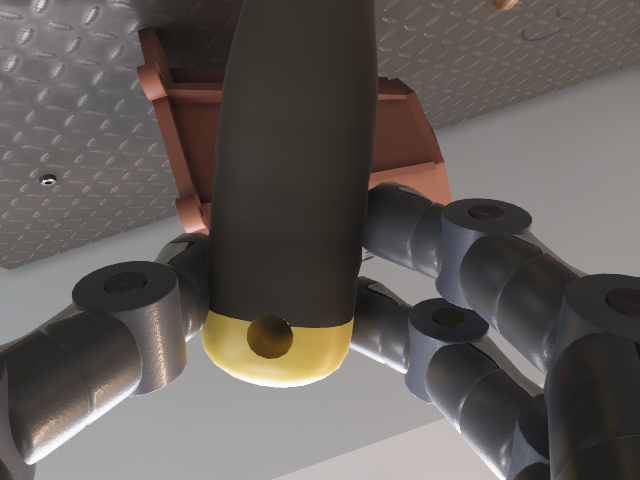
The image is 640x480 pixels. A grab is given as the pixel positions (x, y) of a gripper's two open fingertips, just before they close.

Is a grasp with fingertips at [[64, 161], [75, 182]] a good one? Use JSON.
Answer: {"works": false, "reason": "misses"}

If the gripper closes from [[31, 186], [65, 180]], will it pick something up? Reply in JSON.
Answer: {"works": false, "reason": "slips"}

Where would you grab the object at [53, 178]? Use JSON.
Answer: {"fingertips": [[29, 180], [64, 175]]}

